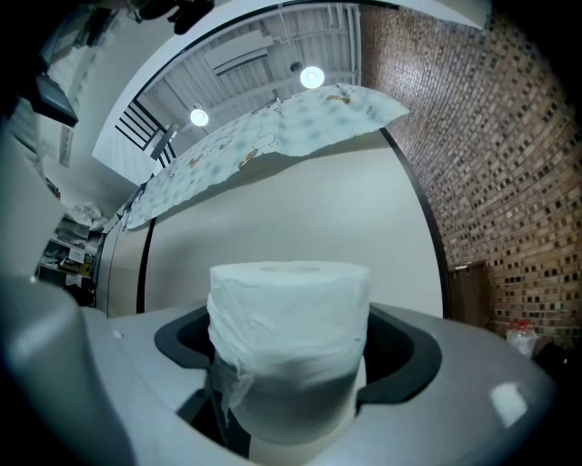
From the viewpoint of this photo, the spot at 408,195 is 185mm away.
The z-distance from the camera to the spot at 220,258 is 266mm.
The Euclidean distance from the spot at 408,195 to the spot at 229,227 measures 350mm.
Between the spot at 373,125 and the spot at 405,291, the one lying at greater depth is the spot at 373,125.
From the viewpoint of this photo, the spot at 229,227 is 283mm away.
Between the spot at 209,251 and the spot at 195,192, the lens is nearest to the spot at 209,251.
